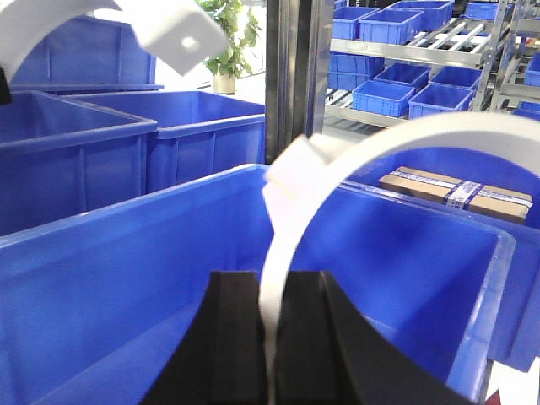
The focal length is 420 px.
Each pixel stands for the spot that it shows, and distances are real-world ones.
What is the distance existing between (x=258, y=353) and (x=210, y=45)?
0.19 metres

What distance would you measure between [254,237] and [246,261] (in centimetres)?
3.8

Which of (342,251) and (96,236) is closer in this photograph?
(96,236)

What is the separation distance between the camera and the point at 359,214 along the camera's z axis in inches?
19.76

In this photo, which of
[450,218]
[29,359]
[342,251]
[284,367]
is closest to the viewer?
[284,367]

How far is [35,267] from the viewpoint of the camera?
33.1cm

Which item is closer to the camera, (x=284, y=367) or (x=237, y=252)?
(x=284, y=367)

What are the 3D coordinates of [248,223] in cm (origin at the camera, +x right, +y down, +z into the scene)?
(-3.0, 5.1, 56.8)

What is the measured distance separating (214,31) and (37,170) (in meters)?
0.41

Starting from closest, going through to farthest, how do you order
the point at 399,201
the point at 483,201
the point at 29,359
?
the point at 29,359 → the point at 399,201 → the point at 483,201

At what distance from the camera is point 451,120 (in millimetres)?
109

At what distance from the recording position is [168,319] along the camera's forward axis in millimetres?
473

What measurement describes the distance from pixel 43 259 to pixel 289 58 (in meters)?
0.58

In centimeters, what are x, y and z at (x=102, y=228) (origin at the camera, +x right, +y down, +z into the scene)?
(-15.0, 3.8, 37.6)

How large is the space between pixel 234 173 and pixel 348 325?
17.49 inches

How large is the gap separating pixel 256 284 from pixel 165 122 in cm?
103.2

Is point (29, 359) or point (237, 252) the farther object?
point (237, 252)

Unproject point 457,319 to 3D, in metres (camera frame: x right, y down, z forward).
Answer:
(0.202, 0.145, 0.457)

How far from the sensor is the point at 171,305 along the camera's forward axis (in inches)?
18.82

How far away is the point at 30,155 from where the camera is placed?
525mm

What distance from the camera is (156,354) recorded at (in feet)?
1.39

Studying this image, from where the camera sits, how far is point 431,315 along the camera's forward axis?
47.3 cm

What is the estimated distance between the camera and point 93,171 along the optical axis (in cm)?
60.5
